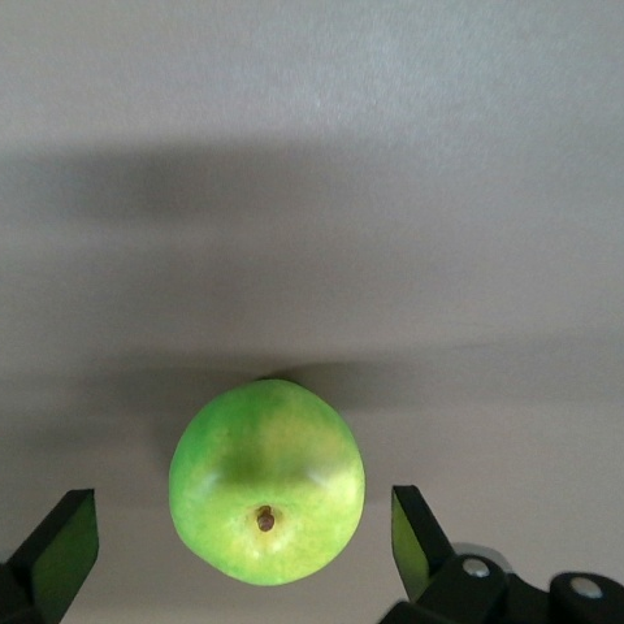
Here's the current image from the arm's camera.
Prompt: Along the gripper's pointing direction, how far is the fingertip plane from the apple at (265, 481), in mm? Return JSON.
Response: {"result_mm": 20}

